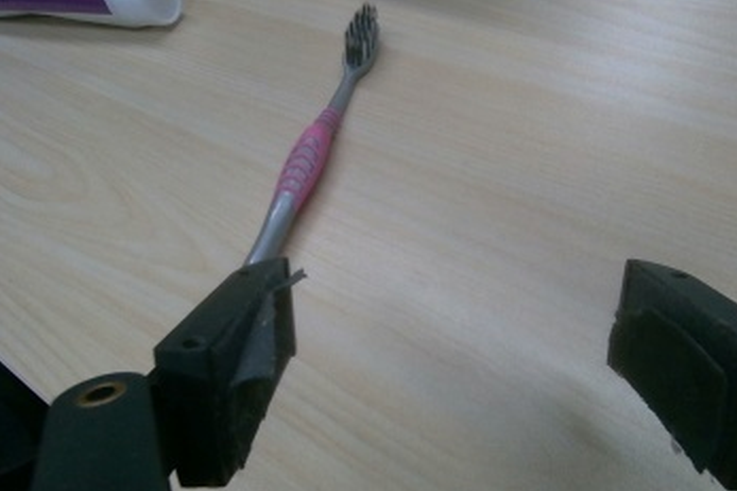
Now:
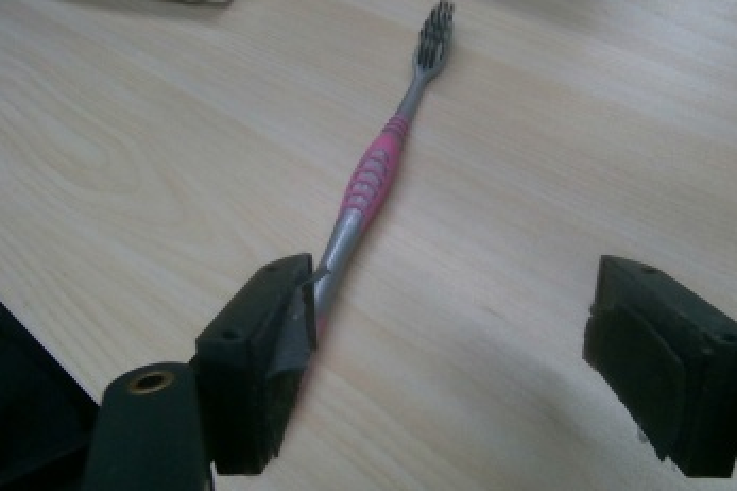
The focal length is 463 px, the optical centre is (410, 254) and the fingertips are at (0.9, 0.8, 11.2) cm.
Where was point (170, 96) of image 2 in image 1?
[118, 112]
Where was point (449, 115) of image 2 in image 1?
[379, 107]
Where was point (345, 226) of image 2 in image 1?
[277, 207]
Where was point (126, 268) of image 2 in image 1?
[72, 270]
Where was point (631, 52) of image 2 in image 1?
[565, 46]
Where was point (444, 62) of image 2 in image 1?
[373, 61]
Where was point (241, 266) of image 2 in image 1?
[185, 258]
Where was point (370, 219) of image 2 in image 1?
[303, 201]
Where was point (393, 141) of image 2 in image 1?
[324, 130]
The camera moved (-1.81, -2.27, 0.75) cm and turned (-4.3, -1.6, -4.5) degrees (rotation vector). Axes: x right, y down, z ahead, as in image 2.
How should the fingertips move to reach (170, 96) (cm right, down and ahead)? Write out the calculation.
Same point in image 1: (118, 112)
Lens distortion: small
Corrected for the turn = (118, 112) rotated by (4.3, 1.6, 4.5) degrees = (141, 53)
Disparity in y = 53 - 96 = -43 px
Pixels from centre = 53 - 254 = -201 px
Depth = (focal length * move down - pixels from centre * move ahead) / disparity = (463 * (-2.27) - (-201) * 0.75) / (-43) = (-1051.01 - (-150.75)) / (-43) = -900.26 / (-43) = 20.9 cm
Right of the camera = (x - centre x) * depth / focal length = (170 - 410) * 20.9 / 463 = -10.8 cm
Down from the camera = (y - centre y) * depth / focal length = (96 - 254) * 20.9 / 463 = -7.1 cm
Offset = (right, down, depth) - fingertips = (-10.8, -7.1, 20.9) - (0.9, 0.8, 11.2) = (-11.7, -7.9, 9.7) cm
Between the fingers? no
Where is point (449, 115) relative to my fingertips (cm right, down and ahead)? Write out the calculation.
Same point in image 1: (379, 107)
Lens distortion: small
Corrected for the turn = (379, 107) rotated by (4.3, 1.6, 4.5) degrees = (405, 66)
Disparity in y = 66 - 115 = -49 px
Pixels from centre = 66 - 254 = -188 px
Depth = (focal length * move down - pixels from centre * move ahead) / disparity = (463 * (-2.27) - (-188) * 0.75) / (-49) = (-1051.01 - (-141)) / (-49) = -910.01 / (-49) = 18.6 cm
Right of the camera = (x - centre x) * depth / focal length = (449 - 410) * 18.6 / 463 = 1.6 cm
Down from the camera = (y - centre y) * depth / focal length = (115 - 254) * 18.6 / 463 = -5.6 cm
Offset = (right, down, depth) - fingertips = (1.6, -5.6, 18.6) - (0.9, 0.8, 11.2) = (0.7, -6.4, 7.4) cm
Between the fingers? no
